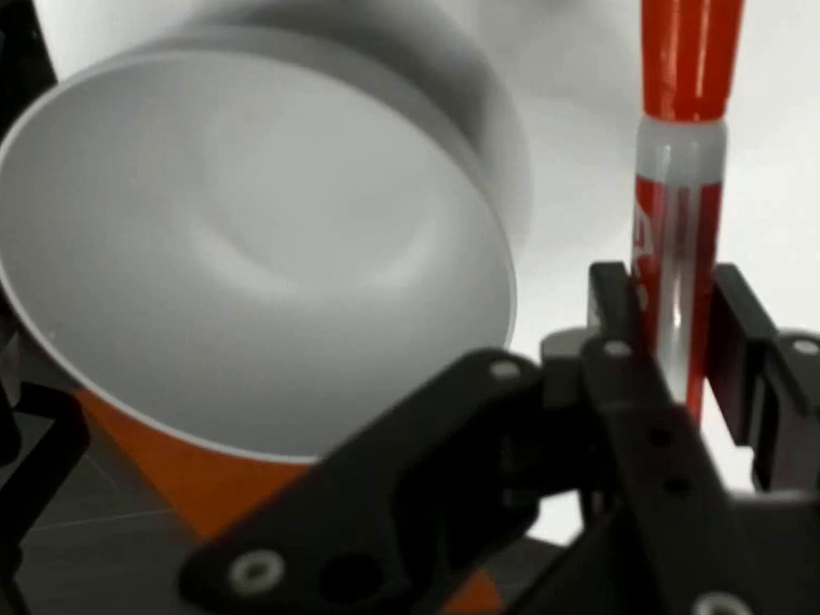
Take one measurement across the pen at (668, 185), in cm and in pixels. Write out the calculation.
Physical span ~ 1.6 cm
Opposite edges: (635, 182), (721, 191)
Span in the image = sqrt((721 - 635)**2 + (191 - 182)**2) = 86 px
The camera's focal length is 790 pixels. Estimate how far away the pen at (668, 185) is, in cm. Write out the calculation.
Depth = focal length * physical span / span in the image = 790 * 1.6 / 86 = 14.7 cm
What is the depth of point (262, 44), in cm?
21.9
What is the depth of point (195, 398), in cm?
30.4
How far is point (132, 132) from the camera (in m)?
0.273
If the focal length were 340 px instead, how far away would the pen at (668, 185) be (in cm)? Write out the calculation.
Depth = focal length * physical span / span in the image = 340 * 1.6 / 86 = 6.3 cm
